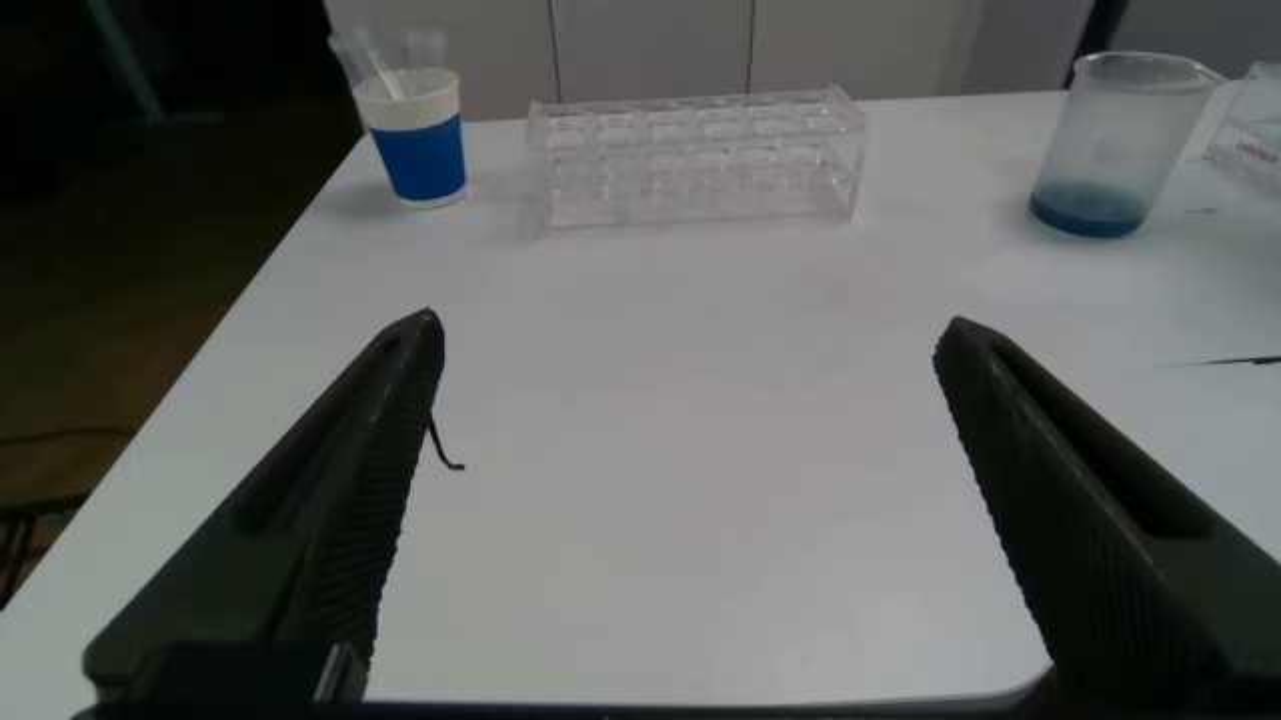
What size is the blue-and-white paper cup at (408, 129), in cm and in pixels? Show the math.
Real size ≈ 10.4 cm
Opposite edges: (404, 71), (415, 207)
Apparent size = √((415 − 404)² + (207 − 71)²) = 136 px
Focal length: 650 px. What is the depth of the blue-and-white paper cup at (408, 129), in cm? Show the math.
Depth = focal length × real size ÷ apparent size = 650 × 10.4 ÷ 136 = 49.7 cm
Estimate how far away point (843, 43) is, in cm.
118.7
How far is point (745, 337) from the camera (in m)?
0.382
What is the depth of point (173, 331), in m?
1.690
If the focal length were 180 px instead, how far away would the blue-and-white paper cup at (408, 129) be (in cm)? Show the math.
Depth = focal length × real size ÷ apparent size = 180 × 10.4 ÷ 136 = 13.8 cm
